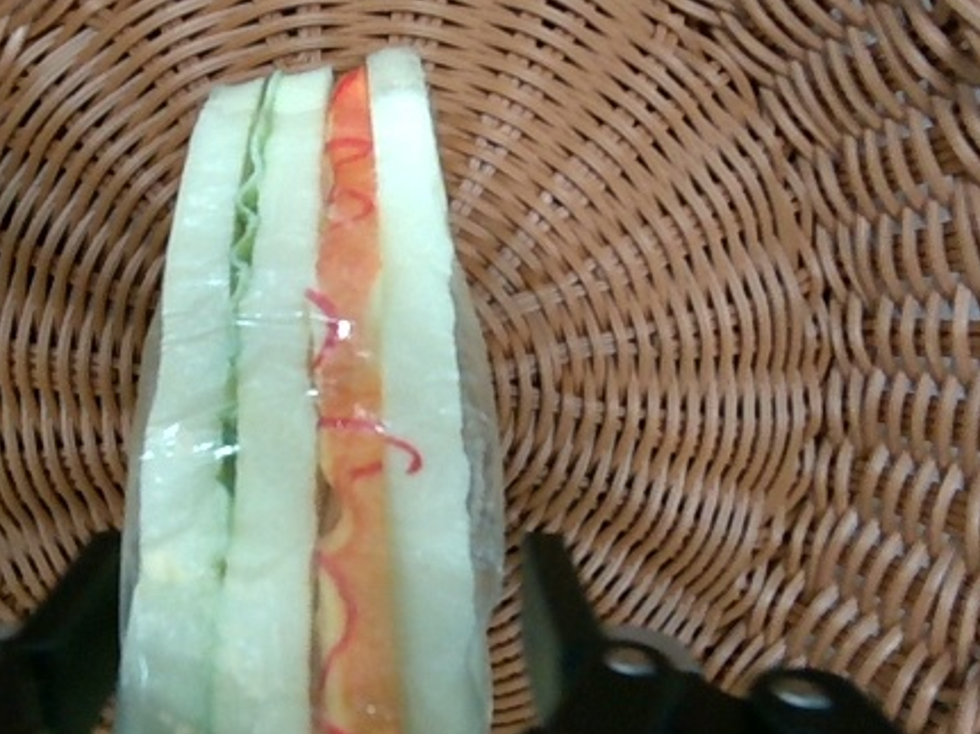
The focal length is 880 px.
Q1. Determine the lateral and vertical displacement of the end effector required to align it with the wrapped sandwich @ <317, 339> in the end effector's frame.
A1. left: 0.1 cm / up: 4.8 cm

